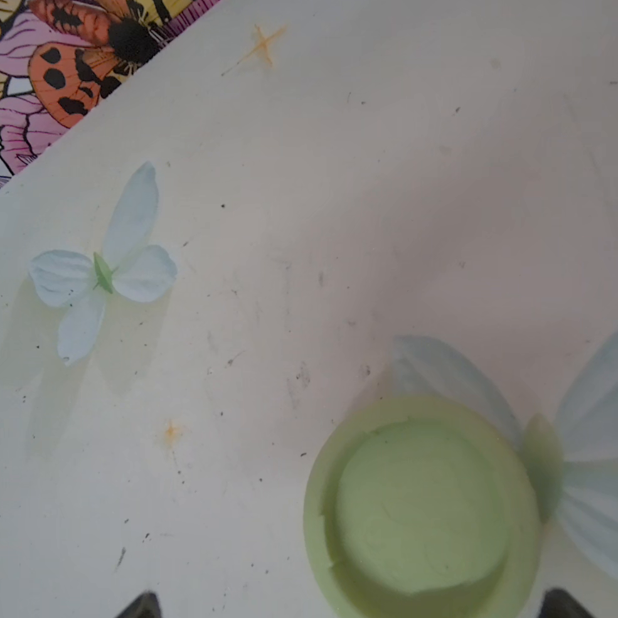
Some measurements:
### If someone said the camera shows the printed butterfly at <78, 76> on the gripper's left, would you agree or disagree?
agree

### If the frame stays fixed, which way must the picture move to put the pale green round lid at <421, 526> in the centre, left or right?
left

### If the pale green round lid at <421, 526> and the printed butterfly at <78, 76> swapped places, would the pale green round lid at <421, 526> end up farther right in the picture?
no

